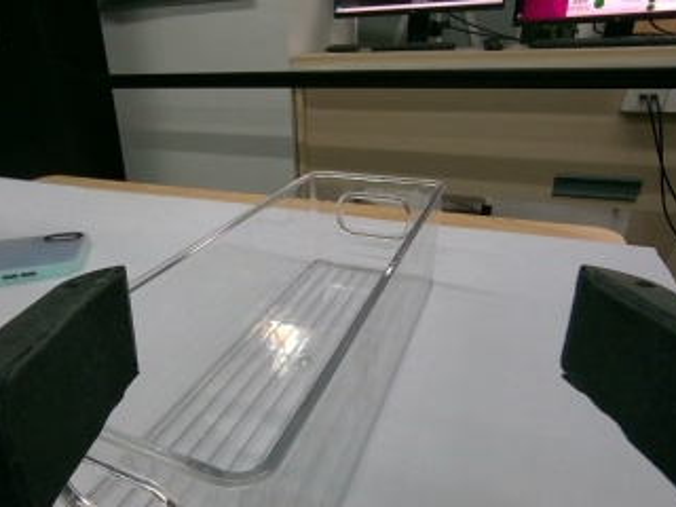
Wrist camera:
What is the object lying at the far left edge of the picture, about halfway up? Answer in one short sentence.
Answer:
It looks like a phone in a pale teal case.
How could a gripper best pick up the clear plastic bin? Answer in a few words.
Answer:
Pinch a side wall gently.
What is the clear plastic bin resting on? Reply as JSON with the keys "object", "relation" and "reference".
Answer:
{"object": "clear plastic bin", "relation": "on", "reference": "white tabletop"}
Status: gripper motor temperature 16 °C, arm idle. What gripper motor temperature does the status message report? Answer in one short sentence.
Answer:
The gripper motor temperature is 16 °C.
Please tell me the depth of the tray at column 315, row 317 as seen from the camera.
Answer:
~0.293 meters.
